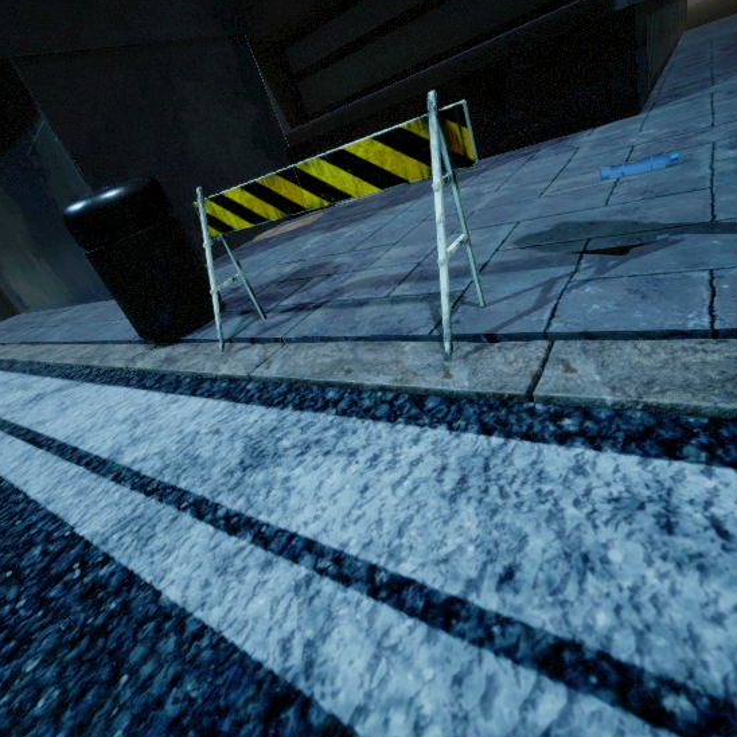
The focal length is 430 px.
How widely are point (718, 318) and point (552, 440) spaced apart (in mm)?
561

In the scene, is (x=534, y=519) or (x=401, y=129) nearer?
(x=534, y=519)

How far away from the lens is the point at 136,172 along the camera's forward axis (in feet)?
14.1

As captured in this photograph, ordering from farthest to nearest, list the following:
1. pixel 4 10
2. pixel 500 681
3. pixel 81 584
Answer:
pixel 4 10, pixel 81 584, pixel 500 681

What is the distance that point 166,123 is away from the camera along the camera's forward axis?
4.50 m

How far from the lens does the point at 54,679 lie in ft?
3.16

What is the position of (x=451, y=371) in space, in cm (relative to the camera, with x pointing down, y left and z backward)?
(1, -27, -141)

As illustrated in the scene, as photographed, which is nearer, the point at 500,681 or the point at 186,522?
the point at 500,681

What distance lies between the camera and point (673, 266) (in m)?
1.43

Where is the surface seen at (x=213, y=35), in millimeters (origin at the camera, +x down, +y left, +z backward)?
(-3867, 1805, -4874)

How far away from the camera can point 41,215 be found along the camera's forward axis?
484 centimetres

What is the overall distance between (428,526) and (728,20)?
42.3ft

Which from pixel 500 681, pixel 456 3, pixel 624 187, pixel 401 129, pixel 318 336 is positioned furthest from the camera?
pixel 456 3

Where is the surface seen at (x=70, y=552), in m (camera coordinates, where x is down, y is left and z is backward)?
(0.56, 0.92, -1.33)

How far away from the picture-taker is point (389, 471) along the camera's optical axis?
1.15 m

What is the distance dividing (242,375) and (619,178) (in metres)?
2.33

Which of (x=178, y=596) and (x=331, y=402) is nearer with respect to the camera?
(x=178, y=596)

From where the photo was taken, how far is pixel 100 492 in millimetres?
1564

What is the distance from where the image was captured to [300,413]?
63.5 inches

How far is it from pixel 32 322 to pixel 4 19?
3754 mm

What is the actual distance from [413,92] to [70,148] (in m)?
3.44

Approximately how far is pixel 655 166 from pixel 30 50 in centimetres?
488

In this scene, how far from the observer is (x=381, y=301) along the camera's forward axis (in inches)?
81.4
